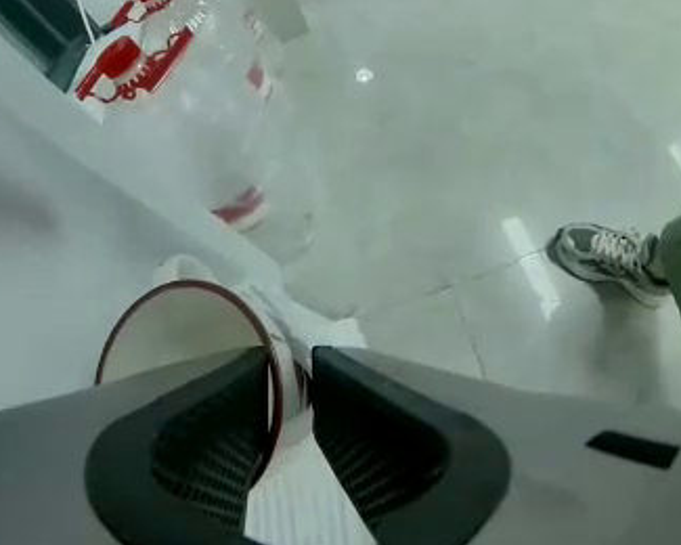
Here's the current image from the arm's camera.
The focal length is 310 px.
How much farther than pixel column 457, row 304 is pixel column 365, row 107 from the camera?
a) 0.200 metres b) 0.098 metres
-> a) 0.200 metres
How much farther than pixel column 93, row 91 is pixel column 455, row 49 from the camera?
a) 0.439 metres b) 0.269 metres
-> a) 0.439 metres
How much farther than pixel column 185, row 40 is pixel column 32, row 53 from the camera?
a) 1.666 metres b) 0.577 metres c) 0.980 metres d) 0.340 metres
-> d) 0.340 metres
How far does the camera sit from pixel column 560, row 34?
a) 0.702 metres b) 1.415 metres c) 0.348 metres d) 0.173 metres
-> a) 0.702 metres
what is distance between pixel column 185, row 40 and pixel column 93, row 91
a) 0.195 metres b) 0.133 metres
-> a) 0.195 metres
